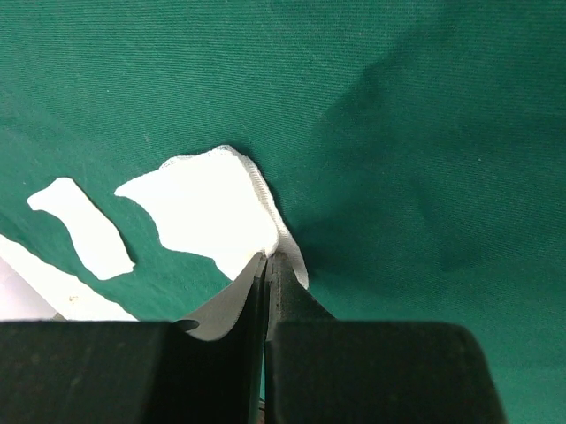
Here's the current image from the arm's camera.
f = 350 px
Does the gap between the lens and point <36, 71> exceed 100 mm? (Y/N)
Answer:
Y.
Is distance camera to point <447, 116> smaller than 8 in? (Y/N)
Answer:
Y.
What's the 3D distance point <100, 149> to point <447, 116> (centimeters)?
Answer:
Around 14.9 cm, point to point.
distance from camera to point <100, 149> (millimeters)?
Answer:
The depth is 163 mm.
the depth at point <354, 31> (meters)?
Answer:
Its depth is about 0.085 m.
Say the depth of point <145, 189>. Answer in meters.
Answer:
Its depth is about 0.162 m.
